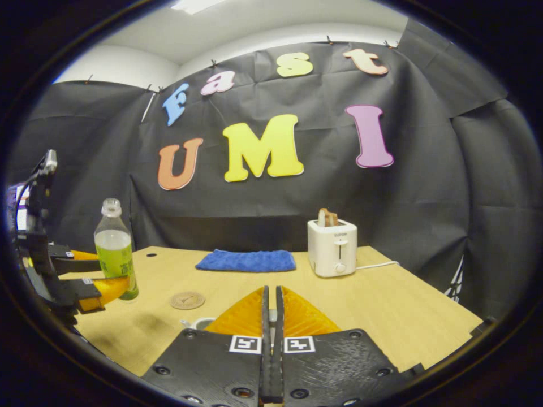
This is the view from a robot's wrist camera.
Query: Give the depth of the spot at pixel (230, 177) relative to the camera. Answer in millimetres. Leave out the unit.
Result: 787
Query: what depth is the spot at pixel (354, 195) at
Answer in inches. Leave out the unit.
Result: 24.9
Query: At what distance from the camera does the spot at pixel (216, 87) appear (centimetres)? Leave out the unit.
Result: 84.8
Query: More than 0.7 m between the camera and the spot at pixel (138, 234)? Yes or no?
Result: Yes
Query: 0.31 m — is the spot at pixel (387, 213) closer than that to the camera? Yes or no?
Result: No
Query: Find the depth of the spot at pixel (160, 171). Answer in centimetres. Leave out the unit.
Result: 88.3
